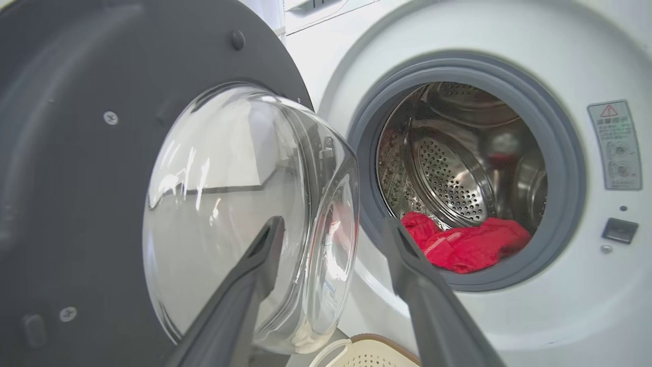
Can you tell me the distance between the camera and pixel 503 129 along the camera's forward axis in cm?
56.6

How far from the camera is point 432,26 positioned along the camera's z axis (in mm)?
289

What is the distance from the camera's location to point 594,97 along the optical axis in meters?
0.21

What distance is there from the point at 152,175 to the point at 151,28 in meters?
0.09

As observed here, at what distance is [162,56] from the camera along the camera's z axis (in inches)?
6.17

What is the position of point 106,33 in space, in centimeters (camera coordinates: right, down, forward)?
(-11.9, -9.2, 13.0)

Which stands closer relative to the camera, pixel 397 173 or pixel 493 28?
pixel 493 28

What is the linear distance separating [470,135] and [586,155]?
0.43 metres

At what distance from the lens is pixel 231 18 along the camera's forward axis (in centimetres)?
20.8

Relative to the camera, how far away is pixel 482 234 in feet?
1.31

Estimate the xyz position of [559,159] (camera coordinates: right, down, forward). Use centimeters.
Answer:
(23.4, -4.4, 24.1)

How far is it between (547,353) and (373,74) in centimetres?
43.1

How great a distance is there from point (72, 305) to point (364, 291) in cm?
47.2

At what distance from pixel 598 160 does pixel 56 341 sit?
41.5 cm

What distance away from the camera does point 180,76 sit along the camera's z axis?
0.553 ft

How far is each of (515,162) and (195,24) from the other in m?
0.66

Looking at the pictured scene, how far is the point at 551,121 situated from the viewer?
236mm

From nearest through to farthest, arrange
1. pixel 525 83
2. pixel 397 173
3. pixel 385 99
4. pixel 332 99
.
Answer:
pixel 525 83 < pixel 385 99 < pixel 332 99 < pixel 397 173

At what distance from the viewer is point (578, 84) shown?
21.4 centimetres

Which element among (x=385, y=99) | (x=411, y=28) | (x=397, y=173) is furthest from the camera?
(x=397, y=173)

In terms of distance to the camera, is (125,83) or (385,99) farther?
(385,99)

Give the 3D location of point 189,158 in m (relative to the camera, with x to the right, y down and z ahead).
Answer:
(-0.096, -0.032, 0.176)

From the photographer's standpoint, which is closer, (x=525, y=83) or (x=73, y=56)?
(x=73, y=56)
